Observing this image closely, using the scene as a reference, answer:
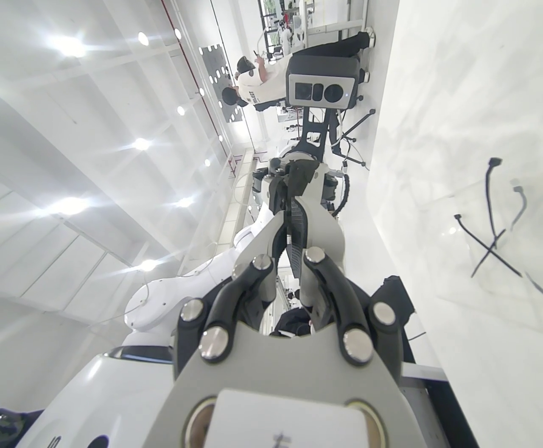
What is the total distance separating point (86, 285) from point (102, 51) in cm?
395.3

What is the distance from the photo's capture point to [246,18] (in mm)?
4498

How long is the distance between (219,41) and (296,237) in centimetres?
655.3

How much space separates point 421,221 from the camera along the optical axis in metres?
0.26

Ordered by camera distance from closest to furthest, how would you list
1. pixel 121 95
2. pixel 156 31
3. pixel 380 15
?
pixel 380 15
pixel 121 95
pixel 156 31

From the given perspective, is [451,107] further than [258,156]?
No

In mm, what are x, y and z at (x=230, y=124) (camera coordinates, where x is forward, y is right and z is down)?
(6298, -1929, -2859)

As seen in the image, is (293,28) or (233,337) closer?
(233,337)

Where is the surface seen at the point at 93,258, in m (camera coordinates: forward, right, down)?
(3.167, -3.252, 0.813)

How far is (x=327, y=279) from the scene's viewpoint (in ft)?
0.25

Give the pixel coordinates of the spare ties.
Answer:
(493, 241)

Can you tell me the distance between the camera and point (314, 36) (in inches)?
85.57

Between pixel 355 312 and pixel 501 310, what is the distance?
18.6 centimetres

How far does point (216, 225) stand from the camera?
16.997 ft

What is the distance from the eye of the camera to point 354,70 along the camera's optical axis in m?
0.17

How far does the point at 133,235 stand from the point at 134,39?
3.87 m

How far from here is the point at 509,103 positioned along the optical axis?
13.7 cm

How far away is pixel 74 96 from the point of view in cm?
289.0
